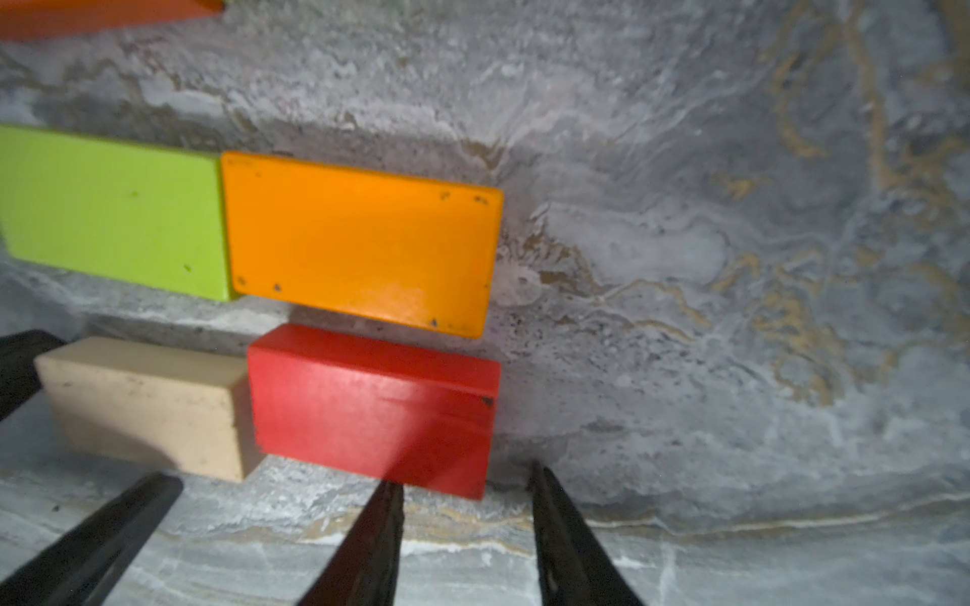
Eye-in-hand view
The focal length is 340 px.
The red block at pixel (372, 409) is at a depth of 3.2 inches.
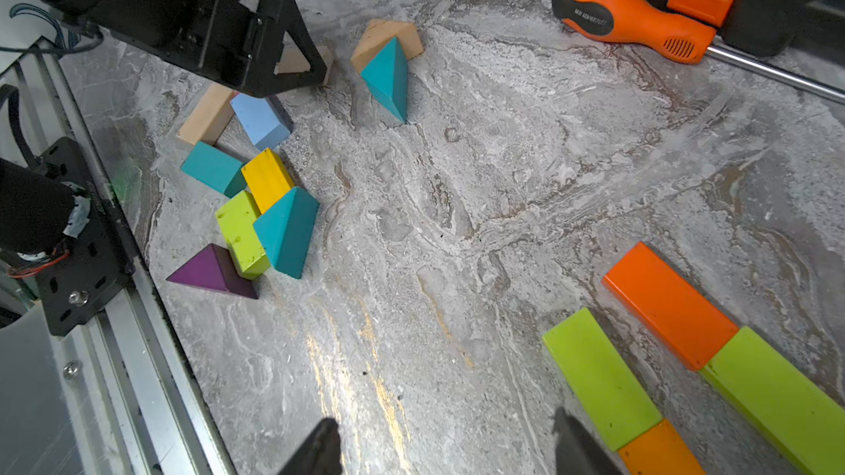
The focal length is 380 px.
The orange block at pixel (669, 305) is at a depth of 7.7 inches.
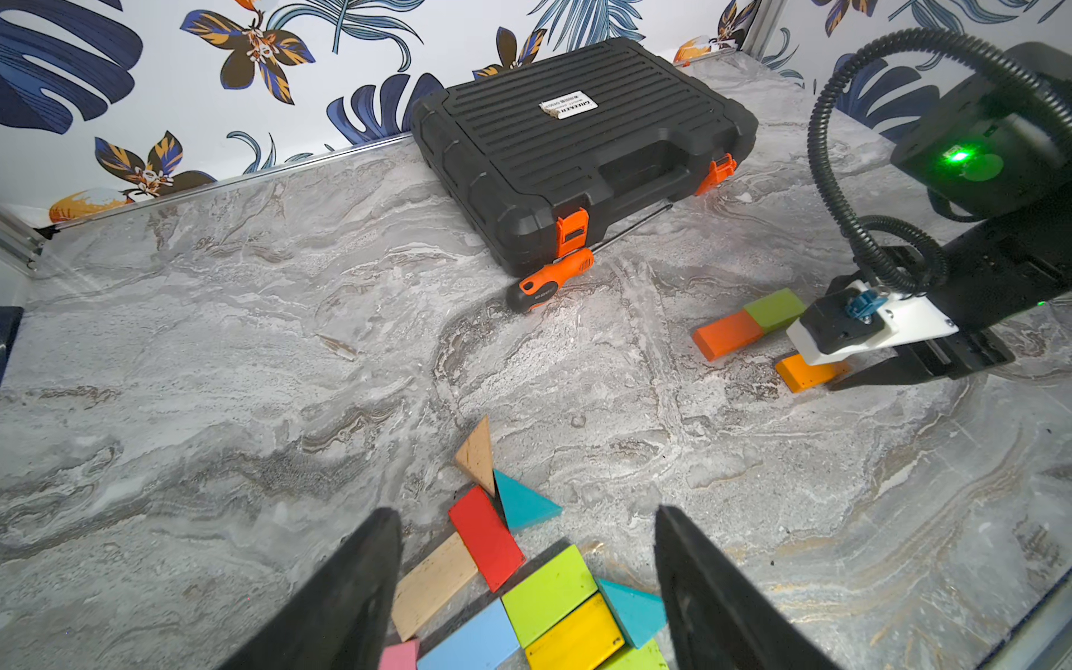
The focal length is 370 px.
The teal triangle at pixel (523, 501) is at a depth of 11.1 inches.
